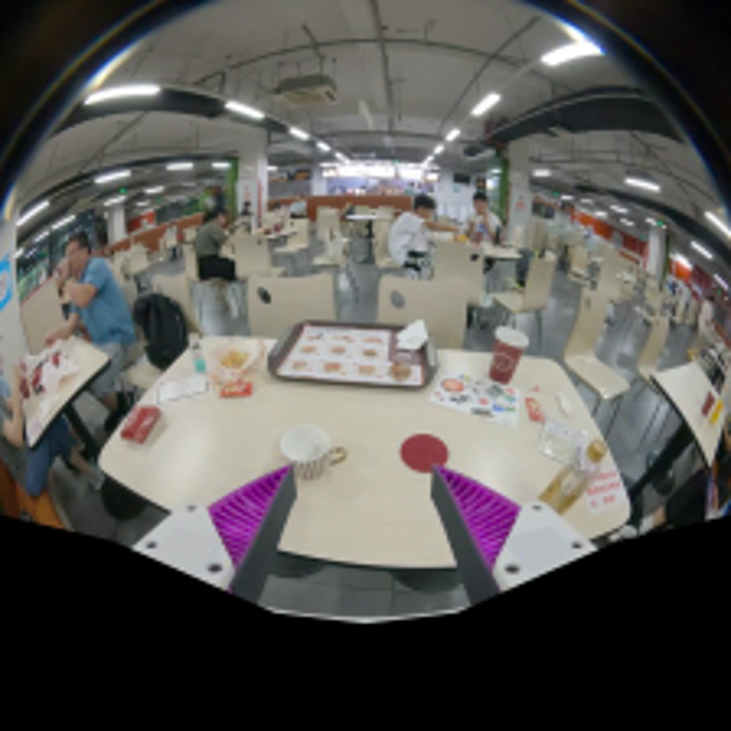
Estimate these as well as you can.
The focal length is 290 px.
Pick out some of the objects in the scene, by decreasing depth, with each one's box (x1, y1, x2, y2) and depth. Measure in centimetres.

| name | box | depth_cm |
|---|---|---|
| beige chair | [274, 219, 310, 271] | 337.1 |
| beige chair | [235, 235, 284, 281] | 204.8 |
| beige chair | [493, 258, 555, 352] | 178.8 |
| beige chair | [434, 241, 493, 313] | 173.3 |
| beige chair | [565, 290, 630, 418] | 126.7 |
| black backpack | [134, 294, 189, 369] | 107.4 |
| beige chair | [248, 274, 336, 339] | 102.1 |
| beige chair | [379, 277, 467, 349] | 100.3 |
| crumpled white napkin | [398, 320, 428, 349] | 79.0 |
| colorful sticker sheet | [277, 326, 424, 385] | 75.8 |
| brown serving tray | [268, 320, 437, 388] | 74.2 |
| colorful sticker sheet | [431, 372, 519, 428] | 61.0 |
| red paper cup | [490, 326, 529, 385] | 60.2 |
| red round coaster | [401, 434, 450, 473] | 50.0 |
| red small box | [121, 405, 160, 444] | 48.2 |
| white striped mug | [281, 424, 349, 480] | 47.6 |
| glass bottle | [538, 441, 607, 516] | 29.5 |

